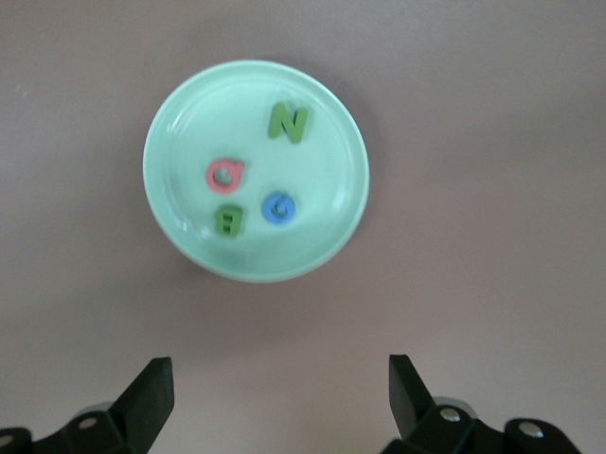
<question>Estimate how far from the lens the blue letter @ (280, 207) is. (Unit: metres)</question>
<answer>0.349 m</answer>
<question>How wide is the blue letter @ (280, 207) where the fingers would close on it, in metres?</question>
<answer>0.031 m</answer>
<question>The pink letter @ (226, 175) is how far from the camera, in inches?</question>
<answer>13.5 in</answer>
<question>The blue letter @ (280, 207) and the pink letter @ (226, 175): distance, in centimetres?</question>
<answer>5.9 cm</answer>
